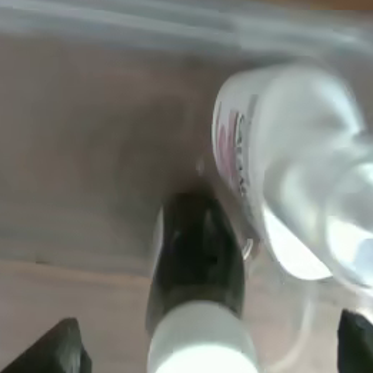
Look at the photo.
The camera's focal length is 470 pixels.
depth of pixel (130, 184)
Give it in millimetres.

About 229 mm.

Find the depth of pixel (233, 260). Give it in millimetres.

About 163 mm.

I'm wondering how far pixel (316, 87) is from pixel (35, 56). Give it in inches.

About 5.7 in.

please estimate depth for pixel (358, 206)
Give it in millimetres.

About 88 mm.

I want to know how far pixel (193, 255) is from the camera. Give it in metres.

About 0.160 m.

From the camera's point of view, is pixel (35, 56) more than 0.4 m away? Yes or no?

No.

